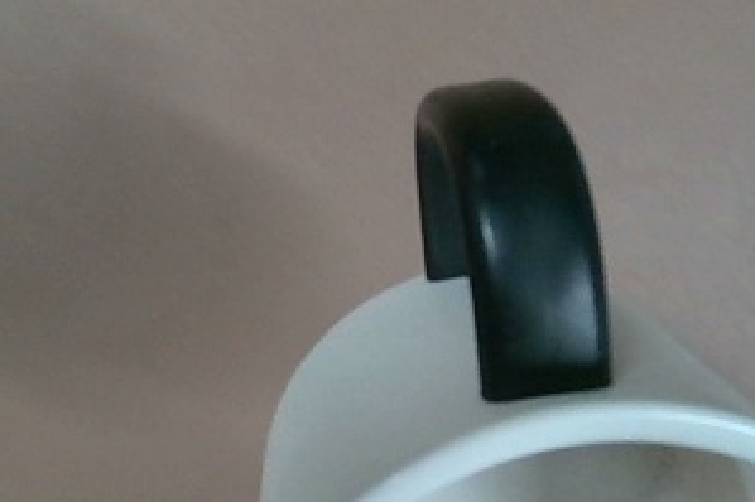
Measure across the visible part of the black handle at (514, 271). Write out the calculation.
Real size ≈ 3.9 cm
Edges: (489, 81), (532, 396)
Apparent size = √((532 − 489)² + (396 − 81)²) = 318 px
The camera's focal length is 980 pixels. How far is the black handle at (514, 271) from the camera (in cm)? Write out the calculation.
Distance = focal length × real size / apparent size = 980 × 3.9 / 318 = 12.0 cm
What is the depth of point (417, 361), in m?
0.135
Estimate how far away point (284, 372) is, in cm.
35.3
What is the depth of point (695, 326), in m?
0.354
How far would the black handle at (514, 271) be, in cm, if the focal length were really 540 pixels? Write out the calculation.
Distance = focal length × real size / apparent size = 540 × 3.9 / 318 = 6.6 cm
